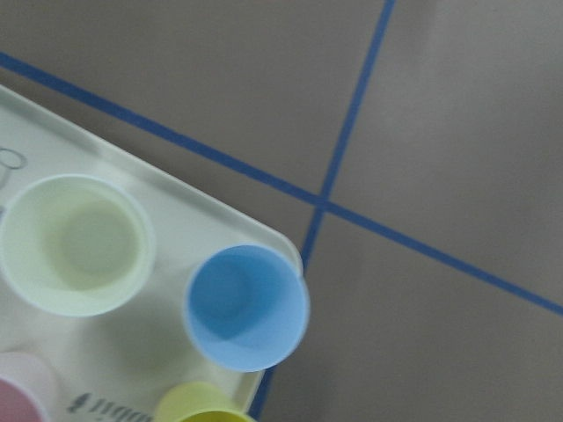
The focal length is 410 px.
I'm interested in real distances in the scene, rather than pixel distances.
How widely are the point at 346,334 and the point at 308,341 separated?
3.3 centimetres

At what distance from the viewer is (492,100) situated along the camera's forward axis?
386 millimetres

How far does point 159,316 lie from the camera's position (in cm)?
29.4

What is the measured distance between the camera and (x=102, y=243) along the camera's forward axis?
0.926 ft

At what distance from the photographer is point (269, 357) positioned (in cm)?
24.9

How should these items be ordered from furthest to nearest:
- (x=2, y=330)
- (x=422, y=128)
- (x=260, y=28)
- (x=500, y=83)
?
(x=500, y=83)
(x=422, y=128)
(x=260, y=28)
(x=2, y=330)

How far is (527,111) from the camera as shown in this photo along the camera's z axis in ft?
1.296

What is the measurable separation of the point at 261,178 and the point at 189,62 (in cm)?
10.5

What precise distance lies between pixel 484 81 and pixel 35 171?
38.7 cm

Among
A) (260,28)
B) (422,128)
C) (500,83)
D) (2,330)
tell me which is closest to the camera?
(2,330)

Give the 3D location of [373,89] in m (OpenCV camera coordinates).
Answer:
(0.079, -0.108, 0.355)

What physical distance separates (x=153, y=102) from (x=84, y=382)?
0.205 m

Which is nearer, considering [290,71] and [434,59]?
[290,71]

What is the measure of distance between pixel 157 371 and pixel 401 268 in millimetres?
209

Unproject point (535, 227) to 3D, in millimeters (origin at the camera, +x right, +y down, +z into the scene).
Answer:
(240, 13, 387)

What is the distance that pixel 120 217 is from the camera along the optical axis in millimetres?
285

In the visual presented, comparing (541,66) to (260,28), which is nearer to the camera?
(260,28)

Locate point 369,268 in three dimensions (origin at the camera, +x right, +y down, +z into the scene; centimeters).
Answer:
(7.3, 4.6, 34.1)

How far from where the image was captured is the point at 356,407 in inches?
12.96

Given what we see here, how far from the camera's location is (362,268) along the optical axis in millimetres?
339

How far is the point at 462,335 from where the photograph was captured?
35.9cm

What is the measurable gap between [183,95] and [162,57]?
0.032 meters

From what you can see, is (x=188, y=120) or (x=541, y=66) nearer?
(x=188, y=120)
